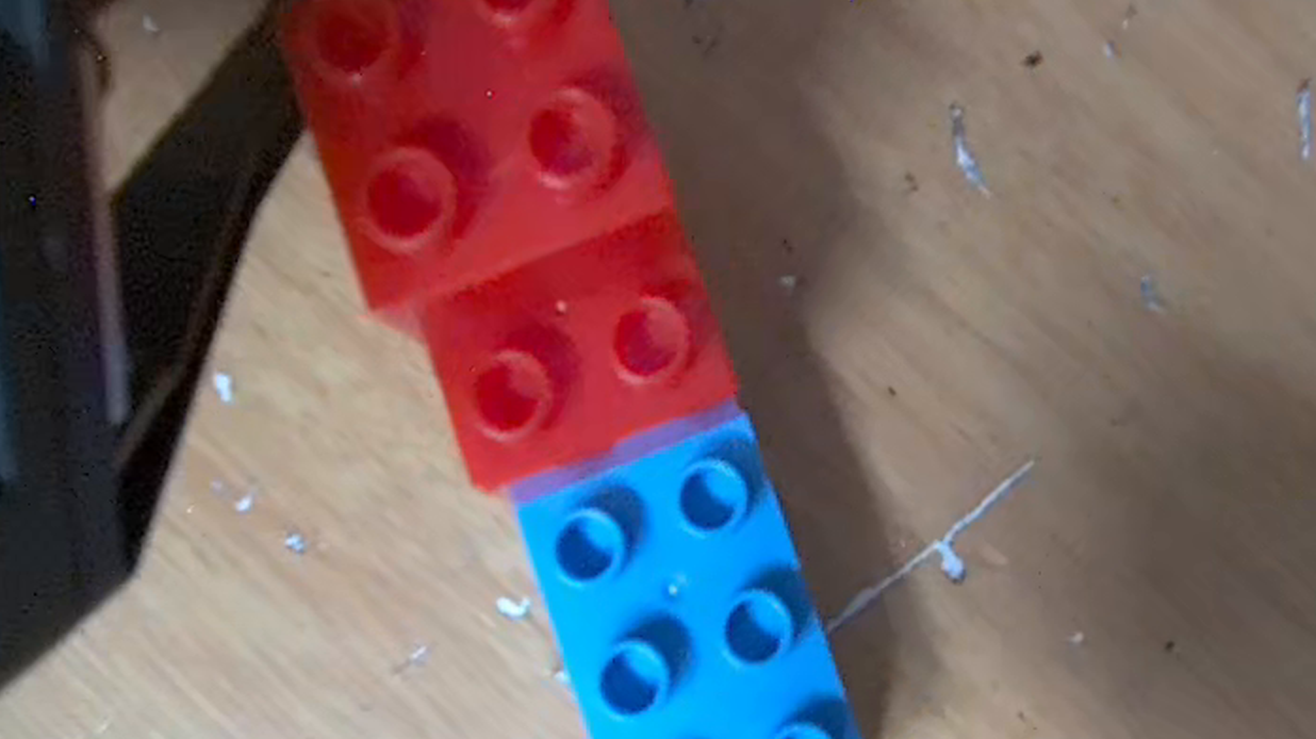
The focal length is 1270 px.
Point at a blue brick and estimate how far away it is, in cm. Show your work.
Pixel: (658, 541)
Opposite edges: (577, 698), (818, 615)
Size in pixels = √((818 − 577)² + (698 − 615)²) = 255 px
Physical size ≈ 2.9 cm
Depth = focal length × physical size ÷ size in pixels = 1270 × 2.9 ÷ 255 = 14.4 cm
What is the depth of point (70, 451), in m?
0.102
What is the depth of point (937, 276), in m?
0.184
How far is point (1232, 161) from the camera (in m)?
0.187
